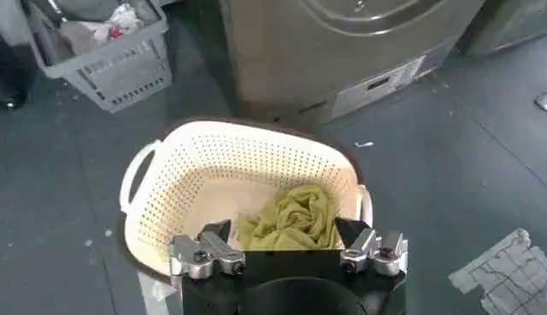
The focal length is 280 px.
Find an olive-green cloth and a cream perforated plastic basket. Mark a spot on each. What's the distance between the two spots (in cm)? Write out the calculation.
Olive-green cloth: pixel (293, 225), depth: about 56.3 cm
Cream perforated plastic basket: pixel (223, 164), depth: about 63.2 cm
Difference across the image: about 19.4 cm
Depth difference = 63.2 - 56.3 = 6.9 cm
Total distance = sqrt(difference across the image^2 + depth difference^2) = sqrt(19.4^2 + 6.9^2) = 20.6 cm
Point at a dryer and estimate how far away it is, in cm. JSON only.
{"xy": [326, 54], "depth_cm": 55.3}
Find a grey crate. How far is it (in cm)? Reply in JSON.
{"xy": [118, 74], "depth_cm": 65.8}
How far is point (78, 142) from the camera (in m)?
0.73
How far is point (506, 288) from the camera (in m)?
0.56
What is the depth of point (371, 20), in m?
0.55
